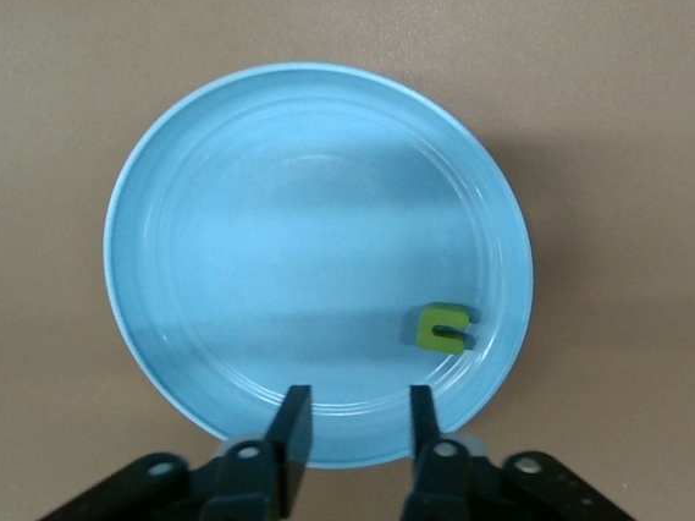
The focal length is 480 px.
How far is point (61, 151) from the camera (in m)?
0.23
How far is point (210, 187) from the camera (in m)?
0.23
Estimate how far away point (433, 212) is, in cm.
22.3
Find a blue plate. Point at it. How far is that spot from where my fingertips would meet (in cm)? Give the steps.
Where the fingertips would meet: pixel (358, 412), depth ≈ 16.4 cm
Blue plate: pixel (304, 203), depth ≈ 22.7 cm
Forward = object depth − fingertip depth = 22.7 − 16.4 = 6.3 cm
Right of the fingertips ≈ -3.0 cm
Down from the fingertips ≈ -7.6 cm
Straight-line distance = √(forward² + right² + down²) = √(6.3² + (-3.0)² + (-7.6)²) = 10.3 cm
